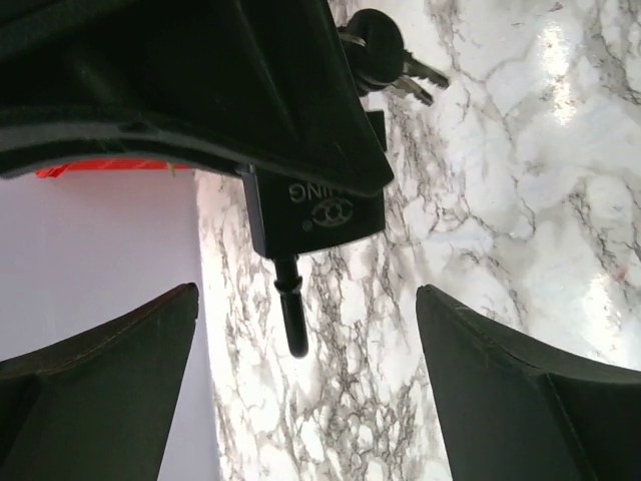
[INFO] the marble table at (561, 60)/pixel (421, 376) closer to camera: the marble table at (561, 60)
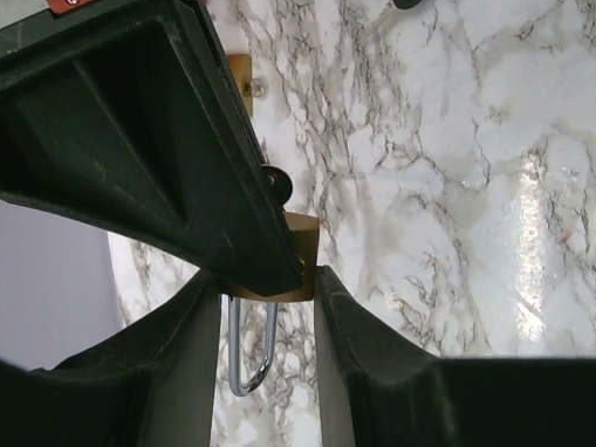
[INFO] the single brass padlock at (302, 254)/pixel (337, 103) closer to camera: the single brass padlock at (302, 254)
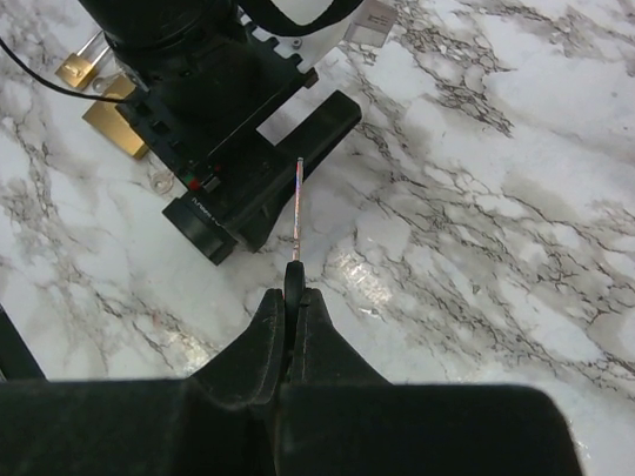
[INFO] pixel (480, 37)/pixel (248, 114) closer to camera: pixel (248, 114)
